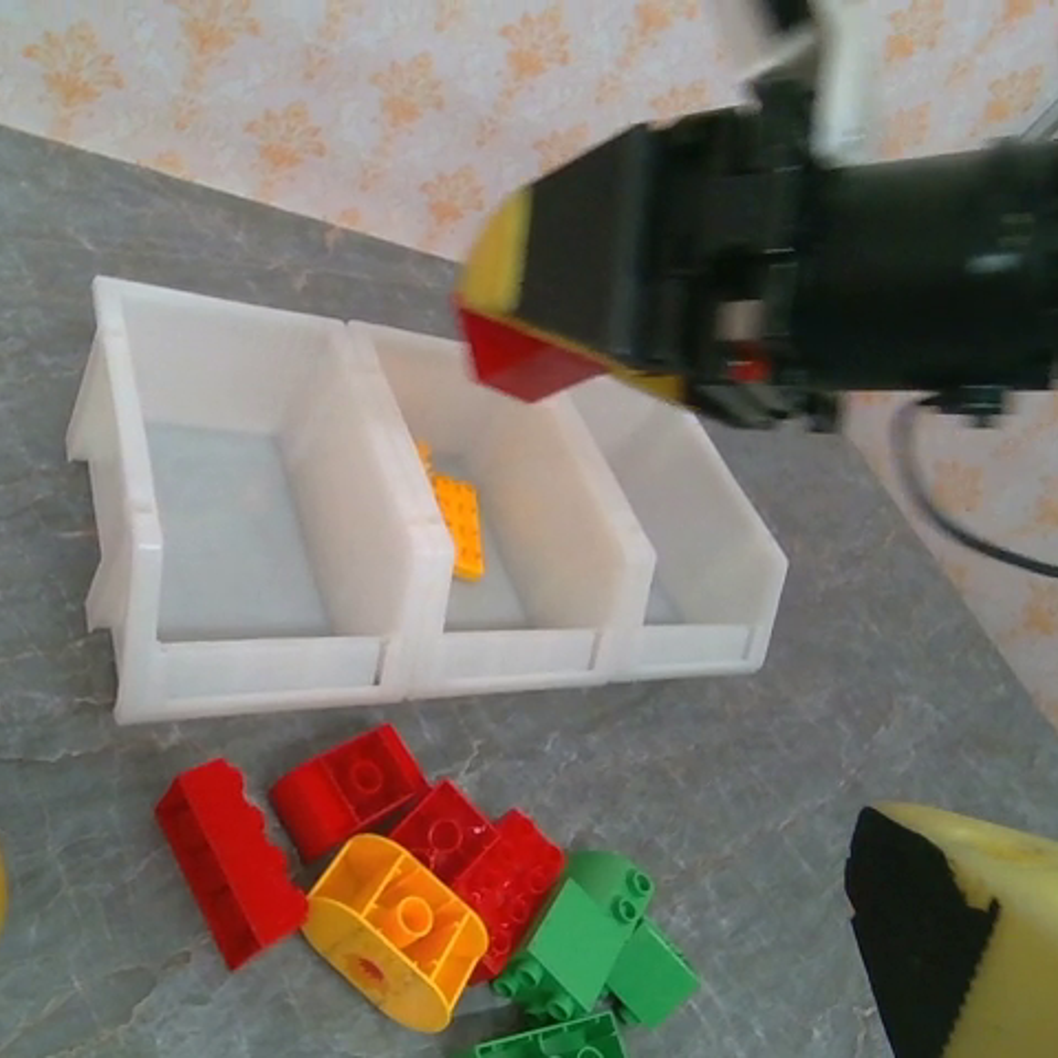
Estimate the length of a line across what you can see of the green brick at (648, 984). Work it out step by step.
Physical span: about 2.9 cm
Edges: (620, 956), (673, 1009)
Span in the image = sqrt((673 - 620)^2 + (1009 - 956)^2) = 75 px
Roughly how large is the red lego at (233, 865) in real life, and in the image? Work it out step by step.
Physical span: about 6.2 cm
Edges: (187, 773), (272, 942)
Span in the image = sqrt((272 - 187)^2 + (942 - 773)^2) = 189 px
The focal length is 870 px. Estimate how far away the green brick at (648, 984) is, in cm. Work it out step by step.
Distance from the camera = focal length * physical span / span in the image = 870 * 2.9 / 75 = 33.6 cm
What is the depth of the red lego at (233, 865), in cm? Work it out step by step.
Distance from the camera = focal length * physical span / span in the image = 870 * 6.2 / 189 = 28.5 cm
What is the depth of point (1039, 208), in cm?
18.2
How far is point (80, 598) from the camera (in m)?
0.356
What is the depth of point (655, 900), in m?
0.398
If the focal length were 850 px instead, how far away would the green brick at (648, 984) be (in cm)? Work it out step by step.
Distance from the camera = focal length * physical span / span in the image = 850 * 2.9 / 75 = 32.9 cm
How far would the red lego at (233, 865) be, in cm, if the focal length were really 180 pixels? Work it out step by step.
Distance from the camera = focal length * physical span / span in the image = 180 * 6.2 / 189 = 5.9 cm
